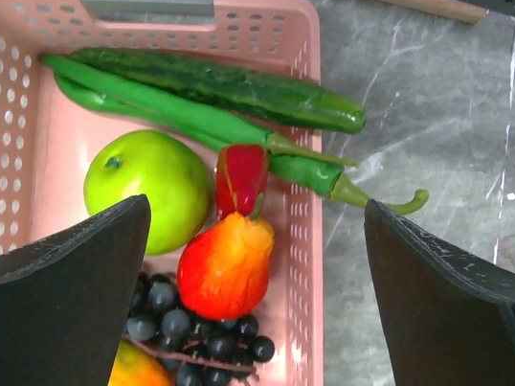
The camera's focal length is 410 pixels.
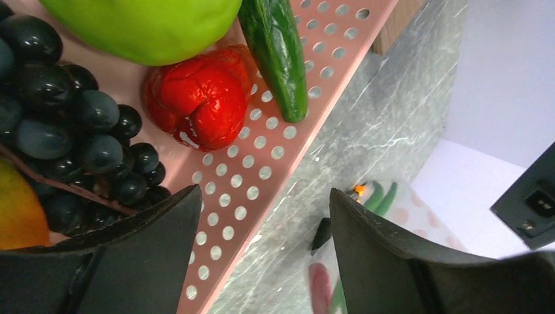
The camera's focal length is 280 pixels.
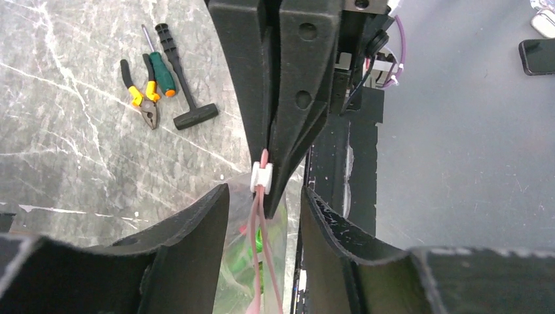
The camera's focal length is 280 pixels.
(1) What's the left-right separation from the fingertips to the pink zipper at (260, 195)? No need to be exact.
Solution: Best guess: 3 mm left.
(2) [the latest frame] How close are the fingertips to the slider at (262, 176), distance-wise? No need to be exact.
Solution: Around 9 mm, I'd say.
